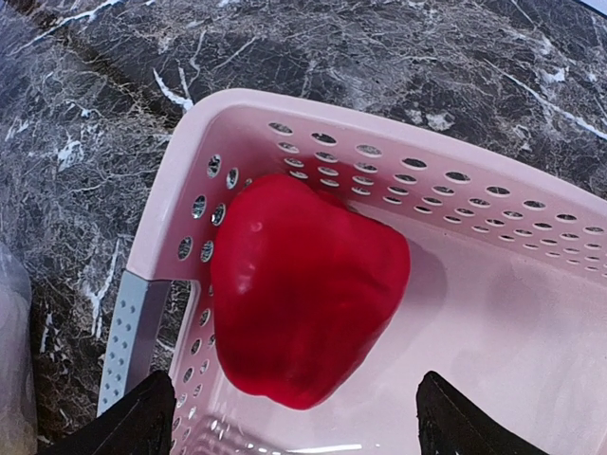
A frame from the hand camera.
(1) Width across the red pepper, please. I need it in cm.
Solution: roughly 6.1 cm
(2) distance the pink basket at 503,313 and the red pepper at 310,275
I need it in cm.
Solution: roughly 11.9 cm
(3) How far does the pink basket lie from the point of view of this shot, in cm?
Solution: roughly 14.4 cm
